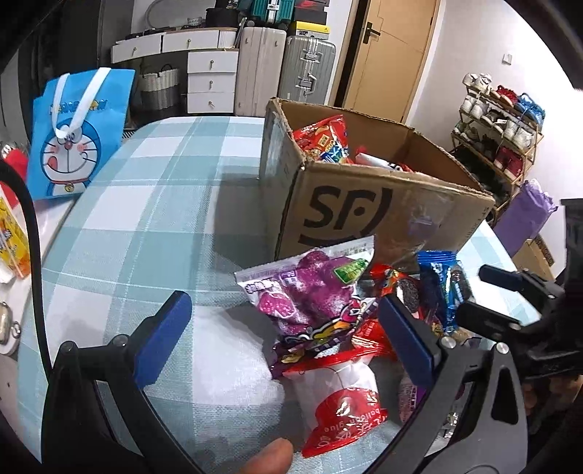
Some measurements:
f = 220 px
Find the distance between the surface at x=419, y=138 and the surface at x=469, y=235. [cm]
19 centimeters

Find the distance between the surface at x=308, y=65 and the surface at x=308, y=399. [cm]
220 centimeters

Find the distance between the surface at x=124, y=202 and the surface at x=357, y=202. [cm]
32 centimeters

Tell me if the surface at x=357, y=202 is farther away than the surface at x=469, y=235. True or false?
False

